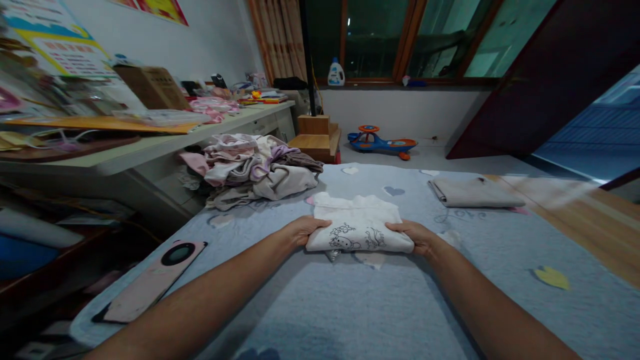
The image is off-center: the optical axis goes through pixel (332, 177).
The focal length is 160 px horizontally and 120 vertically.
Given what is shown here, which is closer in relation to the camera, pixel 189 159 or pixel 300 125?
pixel 189 159

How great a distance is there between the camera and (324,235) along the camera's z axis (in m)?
0.346

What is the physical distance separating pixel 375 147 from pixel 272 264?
74.25 inches

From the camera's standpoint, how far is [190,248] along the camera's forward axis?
36.5 centimetres

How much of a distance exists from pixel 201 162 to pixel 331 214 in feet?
1.353

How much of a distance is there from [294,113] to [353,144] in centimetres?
94.1

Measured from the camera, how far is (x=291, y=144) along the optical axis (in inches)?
33.84

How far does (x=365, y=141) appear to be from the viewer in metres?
2.108

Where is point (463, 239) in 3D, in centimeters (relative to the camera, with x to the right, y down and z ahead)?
(31.2, 19.6, 37.1)

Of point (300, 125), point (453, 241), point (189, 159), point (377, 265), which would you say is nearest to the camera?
point (377, 265)

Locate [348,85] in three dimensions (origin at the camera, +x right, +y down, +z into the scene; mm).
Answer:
(175, -1405, 1775)

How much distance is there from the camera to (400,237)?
33.7 centimetres

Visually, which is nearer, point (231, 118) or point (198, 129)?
point (198, 129)

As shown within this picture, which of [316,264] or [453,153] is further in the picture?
[453,153]

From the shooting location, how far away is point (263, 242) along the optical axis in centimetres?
28.7

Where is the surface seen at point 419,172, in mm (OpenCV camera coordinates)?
(353, -28, 639)

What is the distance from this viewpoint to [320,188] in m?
0.581

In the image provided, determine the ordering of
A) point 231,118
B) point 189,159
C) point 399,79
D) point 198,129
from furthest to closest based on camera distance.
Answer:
point 399,79 → point 231,118 → point 198,129 → point 189,159

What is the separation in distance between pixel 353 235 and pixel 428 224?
25.5 cm

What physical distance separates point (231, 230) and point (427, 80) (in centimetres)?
250.6

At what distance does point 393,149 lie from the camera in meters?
1.875

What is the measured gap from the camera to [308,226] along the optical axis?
0.336 meters

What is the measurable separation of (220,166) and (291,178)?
0.618 feet
